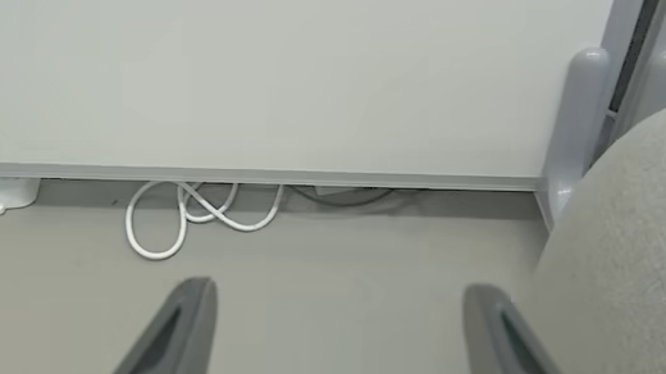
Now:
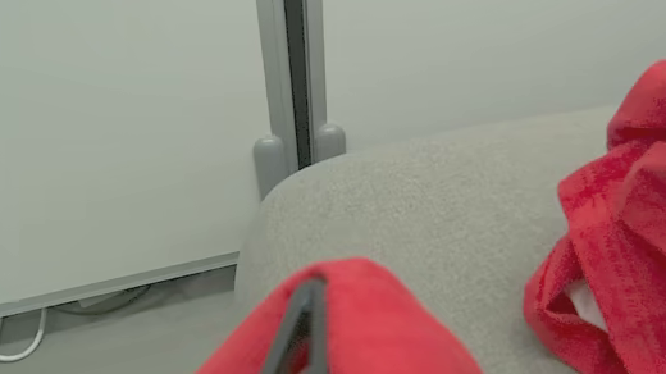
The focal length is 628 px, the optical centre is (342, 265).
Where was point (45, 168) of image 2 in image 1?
[337, 32]
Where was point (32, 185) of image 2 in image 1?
[318, 48]
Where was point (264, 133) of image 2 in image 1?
[592, 44]
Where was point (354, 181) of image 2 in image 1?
out of view
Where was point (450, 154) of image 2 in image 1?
out of view
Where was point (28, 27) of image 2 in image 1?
out of view
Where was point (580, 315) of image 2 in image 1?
out of view
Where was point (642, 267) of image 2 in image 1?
out of view
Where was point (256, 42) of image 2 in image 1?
out of view
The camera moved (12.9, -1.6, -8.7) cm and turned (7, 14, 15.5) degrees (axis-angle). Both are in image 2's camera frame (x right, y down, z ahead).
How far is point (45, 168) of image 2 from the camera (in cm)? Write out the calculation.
Same point in image 1: (337, 32)
Lens distortion: small
Corrected for the turn = (337, 32) rotated by (-7, -14, -15.5) degrees = (132, 138)
Disparity in x = 132 - 45 = 87 px
Pixels from centre = 132 - 342 = -210 px
Depth = (focal length * move right - pixels from centre * move ahead) / disparity = (628 * 12.9 - (-210) * (-8.7)) / 87 = (8101.2 - 1827) / 87 = 6274.2 / 87 = 72.1 cm
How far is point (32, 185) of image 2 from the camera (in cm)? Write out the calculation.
Same point in image 1: (318, 48)
Lens distortion: small
Corrected for the turn = (318, 48) rotated by (-7, -14, -15.5) degrees = (116, 157)
Disparity in x = 116 - 32 = 84 px
Pixels from centre = 116 - 342 = -226 px
Depth = (focal length * move right - pixels from centre * move ahead) / disparity = (628 * 12.9 - (-226) * (-8.7)) / 84 = (8101.2 - 1966.2) / 84 = 6135 / 84 = 73.0 cm
